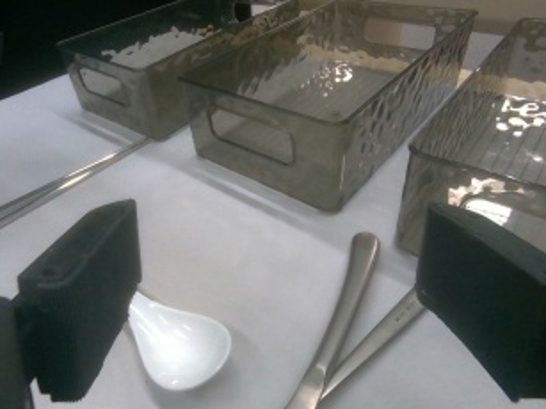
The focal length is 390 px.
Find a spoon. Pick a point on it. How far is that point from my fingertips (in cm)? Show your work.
Where the fingertips would meet: pixel (273, 218), depth ≈ 11.2 cm
Spoon: pixel (182, 338), depth ≈ 21.9 cm
Ahead = object depth - fingertip depth = 21.9 - 11.2 = 10.7 cm
Right of the fingertips ≈ -4.3 cm
Down from the fingertips ≈ 7.4 cm
Total distance = sqrt(ahead^2 + right^2 + down^2) = sqrt(10.7^2 + (-4.3)^2 + 7.4^2) = 13.7 cm
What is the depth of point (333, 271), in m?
0.25
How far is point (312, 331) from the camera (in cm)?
21.5
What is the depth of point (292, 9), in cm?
47.4
